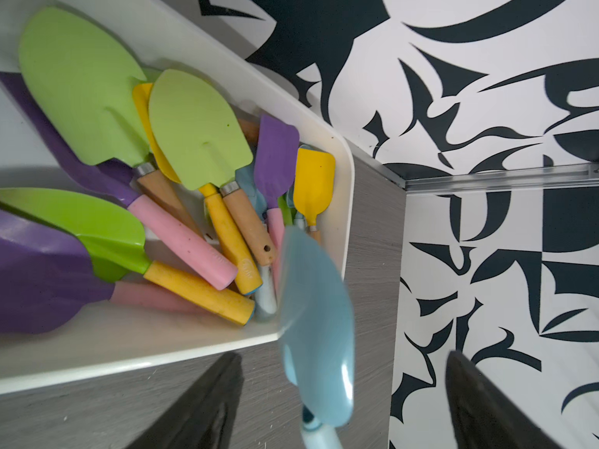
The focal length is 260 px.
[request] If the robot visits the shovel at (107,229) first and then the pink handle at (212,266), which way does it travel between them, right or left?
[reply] Right.
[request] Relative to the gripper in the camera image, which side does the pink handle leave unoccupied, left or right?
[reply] Right.
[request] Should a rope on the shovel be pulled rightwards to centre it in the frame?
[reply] Yes.
